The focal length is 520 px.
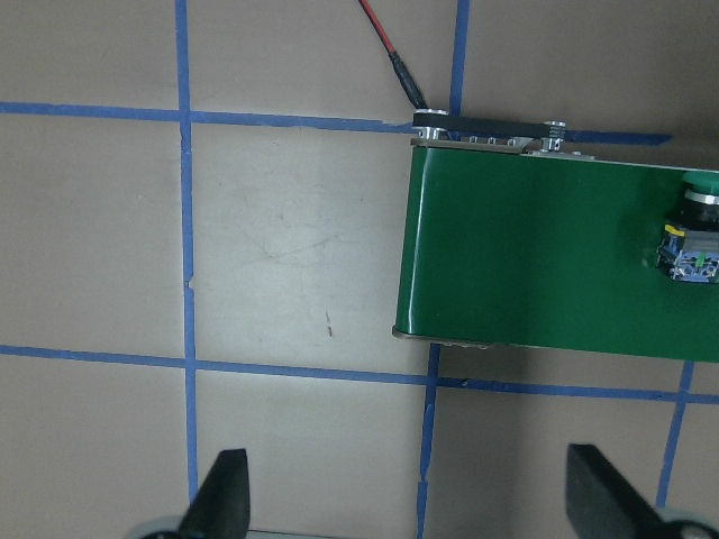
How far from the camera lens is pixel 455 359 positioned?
1.656ft

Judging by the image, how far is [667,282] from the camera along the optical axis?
406mm

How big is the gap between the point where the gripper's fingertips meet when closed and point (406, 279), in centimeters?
26.3

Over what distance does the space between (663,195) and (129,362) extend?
0.502 m

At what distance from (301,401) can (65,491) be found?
11.23 inches

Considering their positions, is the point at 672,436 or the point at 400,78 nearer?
the point at 400,78

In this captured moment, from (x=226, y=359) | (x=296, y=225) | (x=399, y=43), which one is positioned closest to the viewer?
(x=399, y=43)

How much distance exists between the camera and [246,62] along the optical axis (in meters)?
0.452

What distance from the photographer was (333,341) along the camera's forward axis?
19.97 inches

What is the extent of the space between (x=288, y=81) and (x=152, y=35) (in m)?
0.124

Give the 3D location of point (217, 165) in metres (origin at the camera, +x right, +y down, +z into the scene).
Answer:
(-0.132, -0.097, 0.474)

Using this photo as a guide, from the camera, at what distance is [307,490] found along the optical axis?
54.6 cm

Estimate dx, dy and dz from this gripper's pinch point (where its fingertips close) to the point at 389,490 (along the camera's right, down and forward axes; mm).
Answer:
(15, 170, 381)

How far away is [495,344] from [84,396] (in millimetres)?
416

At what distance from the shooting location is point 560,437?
0.517 meters

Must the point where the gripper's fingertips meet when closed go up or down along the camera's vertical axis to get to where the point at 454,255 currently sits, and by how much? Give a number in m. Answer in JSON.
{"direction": "up", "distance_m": 0.070}

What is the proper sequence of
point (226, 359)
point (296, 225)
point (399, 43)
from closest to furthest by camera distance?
point (399, 43), point (296, 225), point (226, 359)

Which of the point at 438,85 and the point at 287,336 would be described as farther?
the point at 287,336

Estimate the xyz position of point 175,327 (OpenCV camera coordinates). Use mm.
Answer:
(-184, 55, 512)

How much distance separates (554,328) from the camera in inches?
16.28

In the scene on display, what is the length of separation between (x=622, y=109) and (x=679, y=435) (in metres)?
0.319

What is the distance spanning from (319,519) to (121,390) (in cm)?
24.7

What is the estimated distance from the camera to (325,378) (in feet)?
1.695

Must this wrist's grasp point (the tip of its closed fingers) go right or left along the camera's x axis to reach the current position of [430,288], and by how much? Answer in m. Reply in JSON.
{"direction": "right", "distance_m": 0.042}

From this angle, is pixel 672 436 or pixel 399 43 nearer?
pixel 399 43

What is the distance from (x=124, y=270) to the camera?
1.645ft

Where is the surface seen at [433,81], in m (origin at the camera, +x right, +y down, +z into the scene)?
(0.061, -0.163, 0.447)
